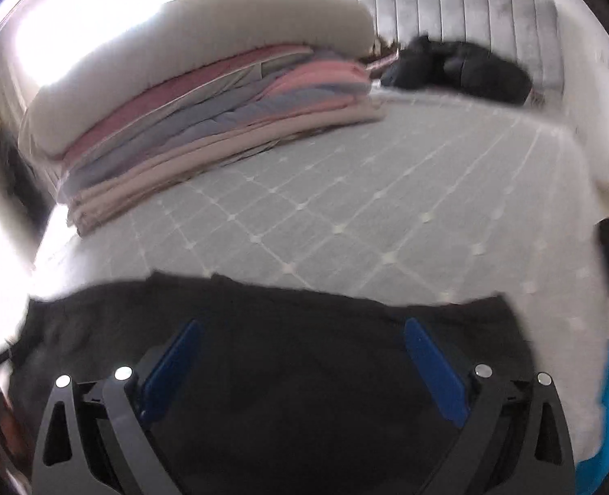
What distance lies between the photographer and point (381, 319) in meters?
0.180

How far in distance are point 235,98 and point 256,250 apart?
1.243 ft

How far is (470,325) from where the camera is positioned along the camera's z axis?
0.156m

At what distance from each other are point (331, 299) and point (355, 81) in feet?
1.517

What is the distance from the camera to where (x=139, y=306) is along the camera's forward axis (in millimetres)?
236

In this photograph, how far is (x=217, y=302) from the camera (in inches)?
8.85

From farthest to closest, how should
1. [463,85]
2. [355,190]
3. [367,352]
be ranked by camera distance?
[463,85], [355,190], [367,352]

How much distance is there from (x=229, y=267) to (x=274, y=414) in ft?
0.556

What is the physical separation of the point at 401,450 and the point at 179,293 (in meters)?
0.247

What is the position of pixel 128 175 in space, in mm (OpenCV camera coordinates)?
(-414, -172, 468)

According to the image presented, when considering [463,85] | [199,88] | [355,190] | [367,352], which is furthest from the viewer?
[463,85]

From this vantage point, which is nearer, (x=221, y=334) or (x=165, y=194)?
(x=221, y=334)

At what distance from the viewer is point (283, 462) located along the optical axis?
0.114 meters

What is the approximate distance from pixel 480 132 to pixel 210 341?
594 millimetres

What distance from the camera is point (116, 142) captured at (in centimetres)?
43.3

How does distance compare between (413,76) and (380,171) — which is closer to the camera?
(380,171)

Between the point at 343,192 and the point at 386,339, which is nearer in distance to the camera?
the point at 386,339

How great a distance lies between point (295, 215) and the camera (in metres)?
0.311

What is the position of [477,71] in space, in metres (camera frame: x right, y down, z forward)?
(0.543, -0.554, 0.497)

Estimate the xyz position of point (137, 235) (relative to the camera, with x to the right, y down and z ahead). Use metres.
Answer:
(-0.304, -0.023, 0.385)

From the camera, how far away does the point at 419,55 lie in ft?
2.034

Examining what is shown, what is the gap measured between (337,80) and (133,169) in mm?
497

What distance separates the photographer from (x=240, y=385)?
0.160 meters
